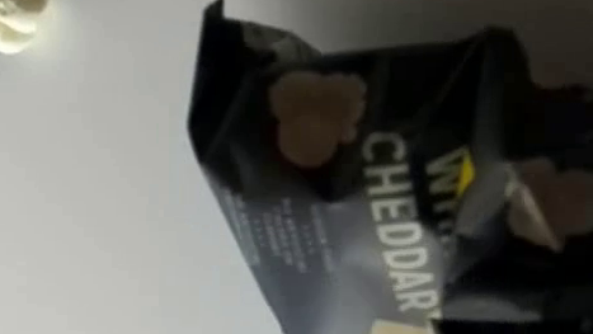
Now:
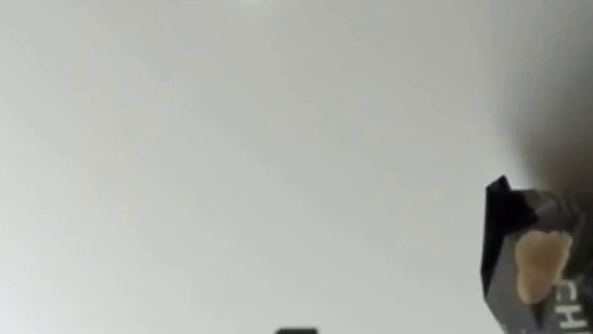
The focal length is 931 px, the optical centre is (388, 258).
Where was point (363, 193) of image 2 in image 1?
[63, 302]
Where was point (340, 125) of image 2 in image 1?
[31, 235]
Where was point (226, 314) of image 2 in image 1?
out of view
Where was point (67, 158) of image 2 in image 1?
out of view
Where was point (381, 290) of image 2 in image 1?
out of view
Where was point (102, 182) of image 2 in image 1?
out of view
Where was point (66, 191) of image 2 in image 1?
out of view
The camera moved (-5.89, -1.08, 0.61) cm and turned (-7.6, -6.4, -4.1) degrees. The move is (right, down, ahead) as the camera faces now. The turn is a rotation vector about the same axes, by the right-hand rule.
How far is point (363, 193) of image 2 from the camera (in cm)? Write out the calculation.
In image 1: (63, 302)
Lens distortion: small
Corrected for the turn = (63, 302) rotated by (7.6, 6.4, 4.1) degrees = (177, 160)
Parallax in x = 177 - 363 = -186 px
Pixels from centre = 177 - 388 = -211 px
Depth = (focal length · move right - pixels from centre · move ahead) / parallax = (931 · (-5.89) - (-211) · 0.61) / (-186) = (-5483.59 - (-128.71)) / (-186) = -5354.88 / (-186) = 28.8 cm
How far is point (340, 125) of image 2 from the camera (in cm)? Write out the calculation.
In image 1: (31, 235)
Lens distortion: small
Corrected for the turn = (31, 235) rotated by (7.6, 6.4, 4.1) degrees = (149, 92)
Parallax in x = 149 - 340 = -191 px
Pixels from centre = 149 - 388 = -239 px
Depth = (focal length · move right - pixels from centre · move ahead) / parallax = (931 · (-5.89) - (-239) · 0.61) / (-191) = (-5483.59 - (-145.79)) / (-191) = -5337.8 / (-191) = 27.9 cm
